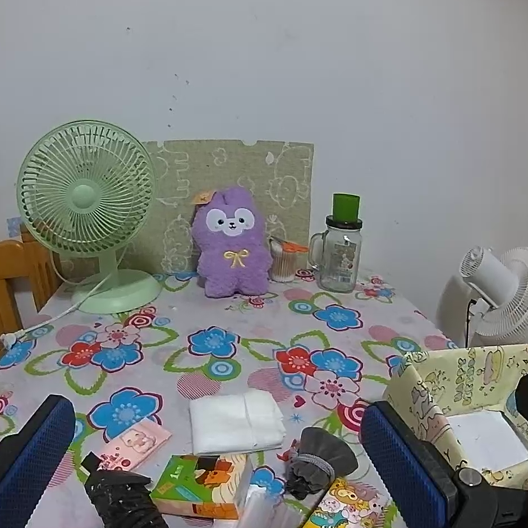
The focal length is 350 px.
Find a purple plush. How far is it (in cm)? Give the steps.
Position in the image: (229, 228)
Edges: (199, 248), (265, 237)
Span in pixels = √((265 - 199)² + (248 - 237)²) = 67 px
Real span ≈ 12.5 cm
Depth = focal length × real span / span in pixels = 350 × 12.5 / 67 = 65.3 cm
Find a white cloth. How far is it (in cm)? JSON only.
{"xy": [232, 422], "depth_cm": 32.0}
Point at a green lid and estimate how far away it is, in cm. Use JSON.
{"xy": [344, 202], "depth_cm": 58.5}
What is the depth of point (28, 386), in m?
0.389
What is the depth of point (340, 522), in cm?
21.0
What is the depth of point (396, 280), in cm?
80.4
